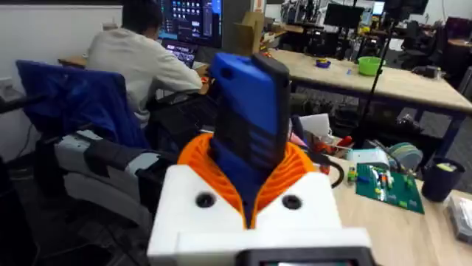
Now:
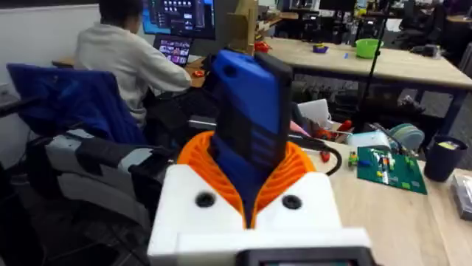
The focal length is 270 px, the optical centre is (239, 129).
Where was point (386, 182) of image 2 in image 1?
[384, 199]
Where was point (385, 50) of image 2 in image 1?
[387, 69]
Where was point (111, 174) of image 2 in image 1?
[118, 176]
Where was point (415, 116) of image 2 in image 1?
[414, 135]
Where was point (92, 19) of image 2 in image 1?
[100, 21]
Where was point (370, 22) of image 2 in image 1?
[373, 40]
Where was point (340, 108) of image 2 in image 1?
[340, 123]
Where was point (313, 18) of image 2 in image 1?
[317, 33]
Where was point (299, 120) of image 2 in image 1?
[299, 132]
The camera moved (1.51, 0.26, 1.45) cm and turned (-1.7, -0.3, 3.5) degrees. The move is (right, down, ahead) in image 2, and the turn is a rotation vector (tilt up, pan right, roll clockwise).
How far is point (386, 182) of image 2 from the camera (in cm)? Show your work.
In image 1: (384, 199)
Lens distortion: small
With the camera's turn undone = (384, 199) rotated by (1.7, 0.3, -3.5) degrees = (389, 182)
Disparity in x = 389 − 386 = 3 px, too small to triangulate
Depth ≈ 69.0 cm
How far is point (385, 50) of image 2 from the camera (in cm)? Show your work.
In image 1: (387, 69)
Lens distortion: small
With the camera's turn undone = (387, 69) rotated by (1.7, 0.3, -3.5) degrees = (386, 51)
Disparity in x = 386 − 385 = 1 px, too small to triangulate
Depth ≈ 262.0 cm
